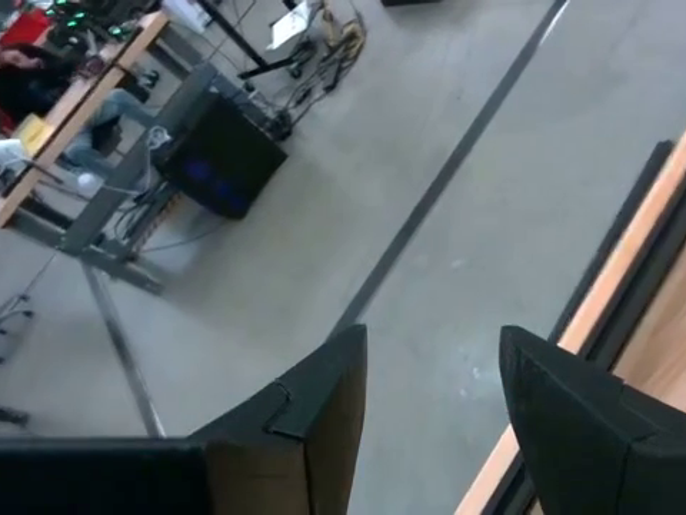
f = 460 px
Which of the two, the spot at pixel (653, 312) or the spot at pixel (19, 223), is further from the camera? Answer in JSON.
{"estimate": "spot at pixel (19, 223)"}
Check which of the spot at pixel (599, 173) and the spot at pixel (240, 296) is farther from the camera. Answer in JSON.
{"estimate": "spot at pixel (240, 296)"}
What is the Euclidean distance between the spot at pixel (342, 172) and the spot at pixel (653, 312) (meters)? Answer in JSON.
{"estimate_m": 1.91}
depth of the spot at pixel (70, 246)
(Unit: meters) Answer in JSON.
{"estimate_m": 2.35}
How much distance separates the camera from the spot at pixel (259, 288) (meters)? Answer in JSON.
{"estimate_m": 2.11}
